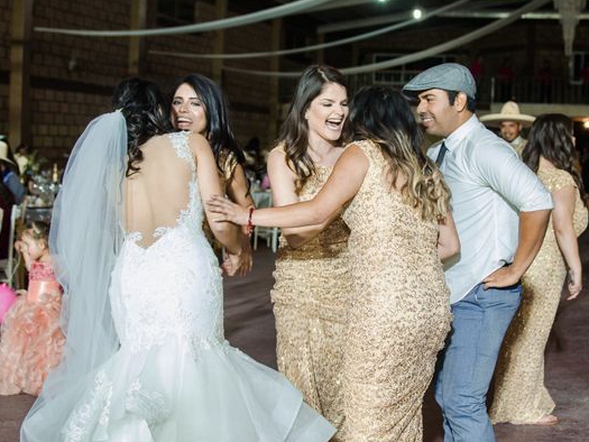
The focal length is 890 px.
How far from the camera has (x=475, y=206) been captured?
2.90m

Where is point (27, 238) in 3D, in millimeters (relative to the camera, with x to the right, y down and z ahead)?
(-1493, 97, 5044)

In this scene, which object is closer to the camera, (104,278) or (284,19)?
(104,278)

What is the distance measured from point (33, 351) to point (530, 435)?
2.53 metres

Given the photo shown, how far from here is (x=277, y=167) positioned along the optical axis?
306 centimetres

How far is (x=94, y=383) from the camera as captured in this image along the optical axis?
279 cm

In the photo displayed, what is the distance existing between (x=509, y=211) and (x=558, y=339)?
3.79m

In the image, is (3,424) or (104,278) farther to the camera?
(3,424)

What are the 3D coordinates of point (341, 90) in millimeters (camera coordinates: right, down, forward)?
(161, -447, 3052)

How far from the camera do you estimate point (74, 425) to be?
8.96 ft

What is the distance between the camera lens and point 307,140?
10.2 ft

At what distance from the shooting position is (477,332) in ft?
9.34

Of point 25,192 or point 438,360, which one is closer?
point 438,360

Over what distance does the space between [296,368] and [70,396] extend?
0.78 metres

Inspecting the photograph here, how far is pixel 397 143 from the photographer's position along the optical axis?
2.52 meters

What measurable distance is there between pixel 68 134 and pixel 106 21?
1982 millimetres

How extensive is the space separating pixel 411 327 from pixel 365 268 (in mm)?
207

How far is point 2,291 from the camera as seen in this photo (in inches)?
246

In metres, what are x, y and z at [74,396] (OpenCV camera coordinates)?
(-0.69, 0.55, 2.82)

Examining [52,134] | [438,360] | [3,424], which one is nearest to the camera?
[438,360]

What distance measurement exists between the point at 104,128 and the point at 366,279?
37.4 inches

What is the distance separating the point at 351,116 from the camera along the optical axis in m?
2.61

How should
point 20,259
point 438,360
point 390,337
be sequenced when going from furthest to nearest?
1. point 20,259
2. point 438,360
3. point 390,337
